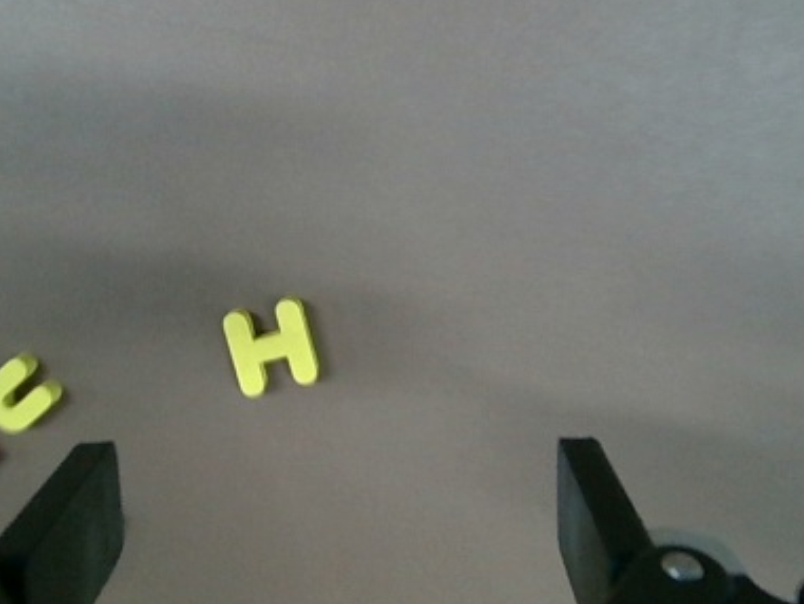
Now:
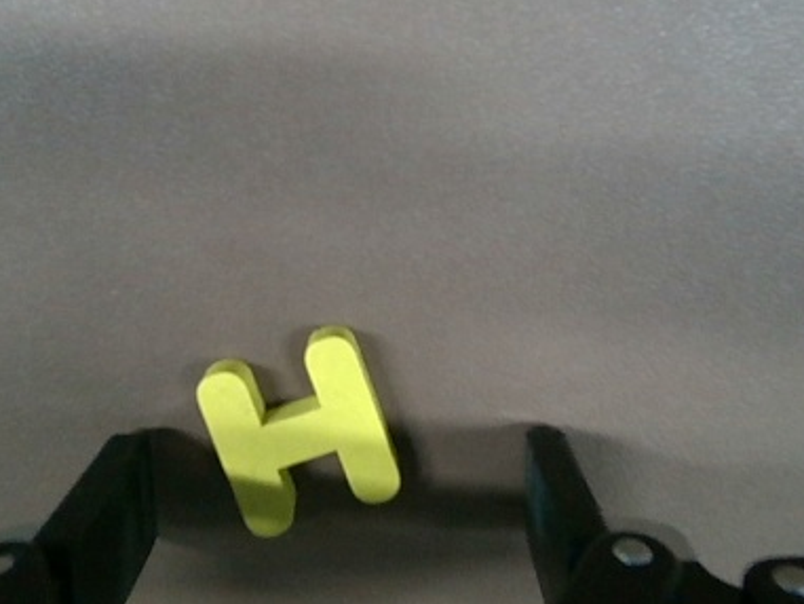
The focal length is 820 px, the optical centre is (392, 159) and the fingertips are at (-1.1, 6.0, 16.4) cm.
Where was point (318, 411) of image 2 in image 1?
[279, 336]
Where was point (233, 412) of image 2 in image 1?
[239, 333]
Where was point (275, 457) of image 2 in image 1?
[257, 356]
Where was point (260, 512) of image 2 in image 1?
[248, 382]
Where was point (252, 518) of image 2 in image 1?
[244, 385]
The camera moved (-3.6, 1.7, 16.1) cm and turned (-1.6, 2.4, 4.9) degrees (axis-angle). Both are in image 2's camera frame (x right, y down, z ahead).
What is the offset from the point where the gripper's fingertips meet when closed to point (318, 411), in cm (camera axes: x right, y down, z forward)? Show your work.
Match in image 1: (279, 336)
Lens distortion: small
Corrected for the turn = (279, 336) rotated by (1.6, -2.4, -4.9) degrees = (259, 324)
Shift in y = 324 - 411 = -87 px
Pixels from centre = 324 - 159 = 165 px
Depth = (focal length * move down - pixels from centre * move ahead) / shift = (820 * 1.7 - 165 * 16.1) / (-87) = (1394 - 2656.5) / (-87) = -1262.5 / (-87) = 14.5 cm
Right of the camera = (x - centre x) * depth / focal length = (318 - 392) * 14.5 / 820 = -1.3 cm
Down from the camera = (y - centre y) * depth / focal length = (411 - 159) * 14.5 / 820 = 4.5 cm
From the fingertips = (right, down, depth) - fingertips = (-1.3, 4.5, 14.5) - (-1.1, 6.0, 16.4) = (-0.2, -1.5, -1.9) cm
Between the fingers? maybe
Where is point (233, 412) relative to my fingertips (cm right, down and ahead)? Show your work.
Match in image 1: (239, 333)
Lens distortion: small
Corrected for the turn = (239, 333) rotated by (1.6, -2.4, -4.9) degrees = (219, 324)
Shift in y = 324 - 412 = -88 px
Pixels from centre = 324 - 159 = 165 px
Depth = (focal length * move down - pixels from centre * move ahead) / shift = (820 * 1.7 - 165 * 16.1) / (-88) = (1394 - 2656.5) / (-88) = -1262.5 / (-88) = 14.3 cm
Right of the camera = (x - centre x) * depth / focal length = (233 - 392) * 14.3 / 820 = -2.8 cm
Down from the camera = (y - centre y) * depth / focal length = (412 - 159) * 14.3 / 820 = 4.4 cm
From the fingertips = (right, down, depth) - fingertips = (-2.8, 4.4, 14.3) - (-1.1, 6.0, 16.4) = (-1.7, -1.6, -2.1) cm
Between the fingers? maybe
